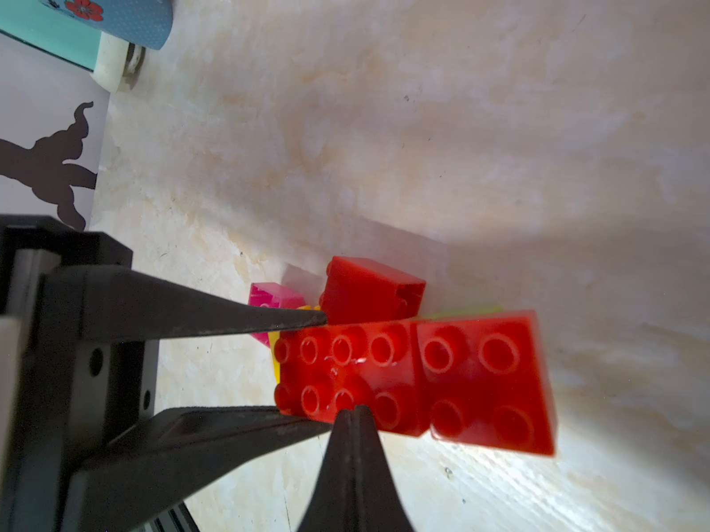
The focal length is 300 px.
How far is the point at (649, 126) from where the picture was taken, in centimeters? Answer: The point at (649, 126) sits about 10.6 cm away.
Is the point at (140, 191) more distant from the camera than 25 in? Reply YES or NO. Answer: NO
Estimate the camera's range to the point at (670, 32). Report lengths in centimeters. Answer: I'd say 10.3 cm.
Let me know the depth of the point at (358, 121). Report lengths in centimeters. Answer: 18.3 cm.
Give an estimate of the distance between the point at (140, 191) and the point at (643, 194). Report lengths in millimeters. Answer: roughly 473 mm
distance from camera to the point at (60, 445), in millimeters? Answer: About 80 mm from the camera.
